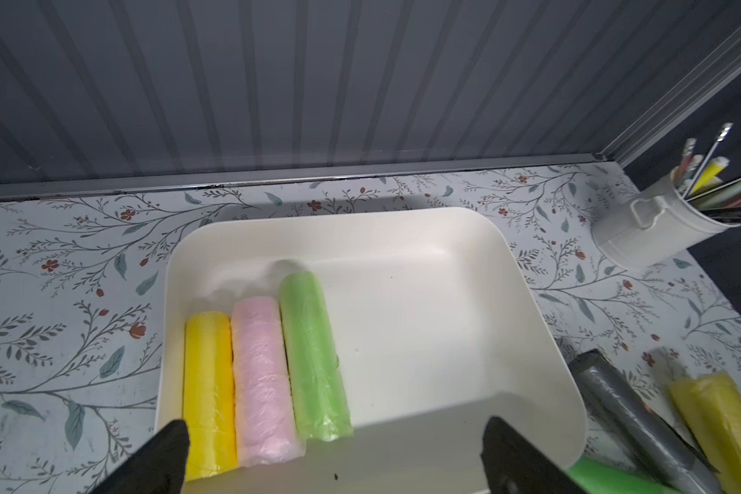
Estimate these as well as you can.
the yellow roll at (207,390) is the destination; in depth from the camera, the cream-white storage box at (437,285) goes closer
Direction to move the gripper sideways, away from the green roll at (310,354): right.
Horizontally in the image, the yellow roll at (207,390) is, relative to the cream-white storage box at (437,285), to the left.
Toward the pink roll at (262,377), the yellow roll at (207,390) needs a camera-frame move of 0.046 m to the right, 0.007 m up and 0.008 m forward.
